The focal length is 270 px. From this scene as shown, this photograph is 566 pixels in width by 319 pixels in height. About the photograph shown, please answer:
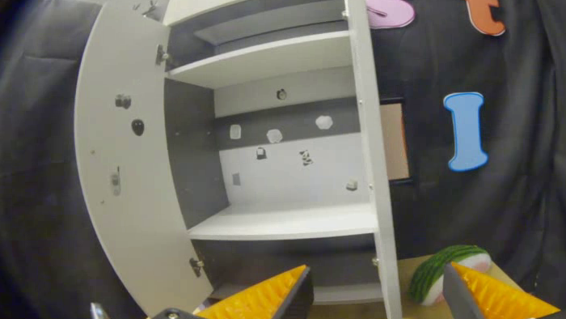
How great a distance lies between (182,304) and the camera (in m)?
0.50

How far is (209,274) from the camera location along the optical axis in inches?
25.75

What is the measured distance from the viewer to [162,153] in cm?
59.0

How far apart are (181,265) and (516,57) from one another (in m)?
1.34

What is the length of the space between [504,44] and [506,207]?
763 millimetres

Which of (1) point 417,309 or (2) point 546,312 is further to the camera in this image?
(1) point 417,309

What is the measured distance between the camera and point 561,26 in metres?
0.41

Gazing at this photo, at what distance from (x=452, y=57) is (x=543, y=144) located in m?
0.56

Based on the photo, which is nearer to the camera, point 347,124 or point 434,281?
point 434,281

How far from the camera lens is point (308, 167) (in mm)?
819

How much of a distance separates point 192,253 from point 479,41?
47.59 inches

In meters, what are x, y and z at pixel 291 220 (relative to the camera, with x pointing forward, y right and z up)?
(0.657, 0.016, -0.177)

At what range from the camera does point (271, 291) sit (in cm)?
11.9

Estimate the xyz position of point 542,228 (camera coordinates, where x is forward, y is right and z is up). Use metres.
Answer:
(0.675, 1.113, -0.374)

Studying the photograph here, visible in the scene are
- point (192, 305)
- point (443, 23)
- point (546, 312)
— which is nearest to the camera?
point (546, 312)

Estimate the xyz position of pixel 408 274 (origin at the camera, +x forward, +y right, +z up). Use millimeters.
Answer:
(754, 412, -475)

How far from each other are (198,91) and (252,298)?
76.9 cm

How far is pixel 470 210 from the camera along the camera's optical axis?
76.9 centimetres

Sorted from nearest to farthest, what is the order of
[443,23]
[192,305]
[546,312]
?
[546,312] → [192,305] → [443,23]

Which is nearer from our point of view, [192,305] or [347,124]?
[192,305]

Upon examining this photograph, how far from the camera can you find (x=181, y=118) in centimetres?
68.4

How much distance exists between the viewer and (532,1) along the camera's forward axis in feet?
1.64

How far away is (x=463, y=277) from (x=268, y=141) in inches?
30.11
